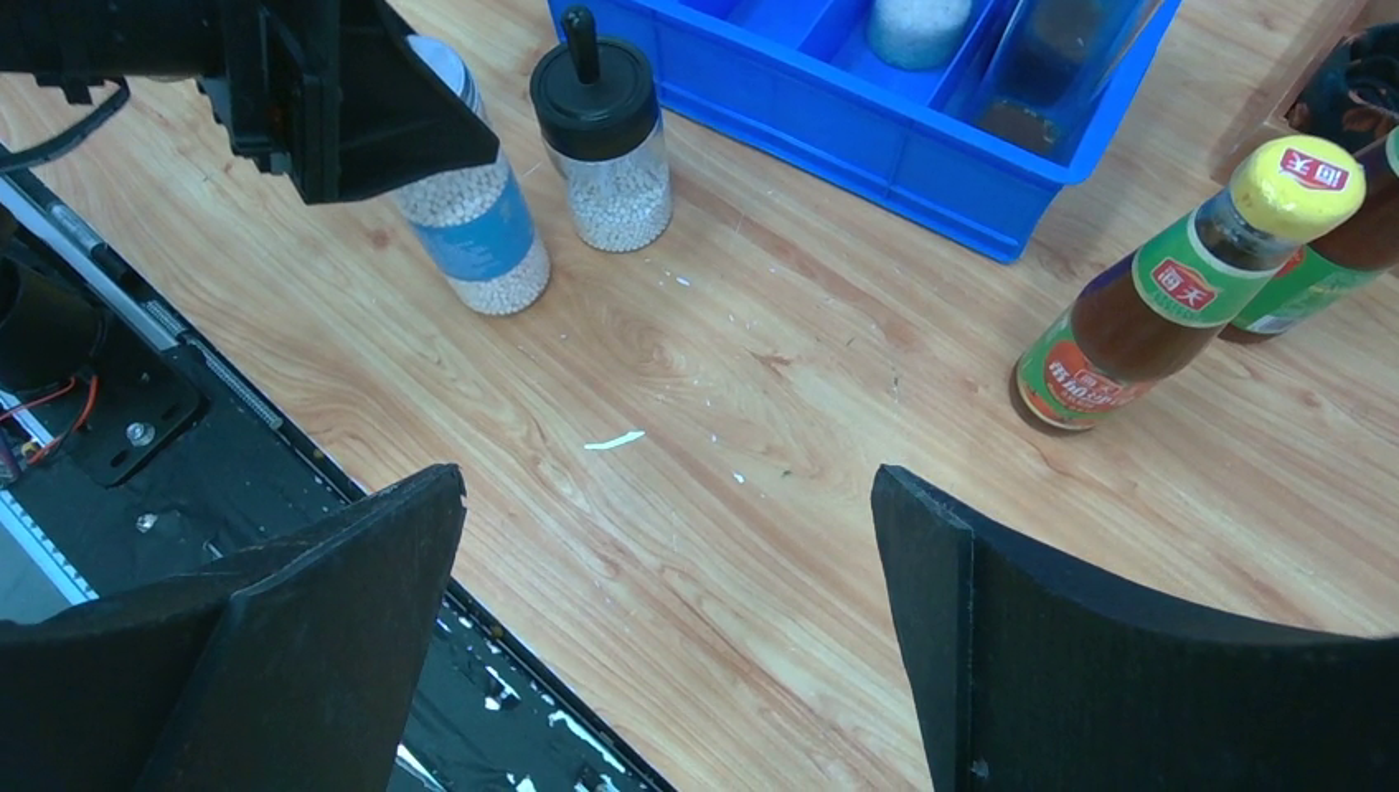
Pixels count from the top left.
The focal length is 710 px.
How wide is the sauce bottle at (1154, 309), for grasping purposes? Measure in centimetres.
~4.3 cm
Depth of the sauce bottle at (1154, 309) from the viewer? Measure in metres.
~0.272 m
